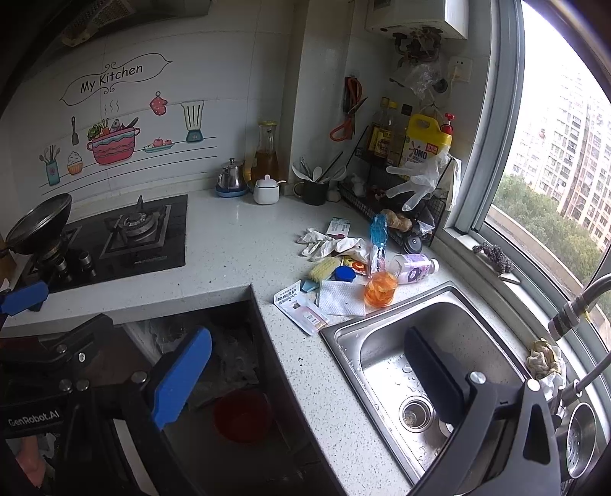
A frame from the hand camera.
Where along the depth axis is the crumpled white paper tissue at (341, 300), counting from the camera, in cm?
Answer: 43.6 centimeters, roughly.
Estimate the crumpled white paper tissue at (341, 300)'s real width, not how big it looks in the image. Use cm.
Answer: I'd put it at 8.9 centimeters.
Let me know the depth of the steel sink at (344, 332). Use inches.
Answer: 15.0 inches, roughly.
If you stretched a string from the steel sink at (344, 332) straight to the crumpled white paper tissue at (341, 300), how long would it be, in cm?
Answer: roughly 7.4 centimeters
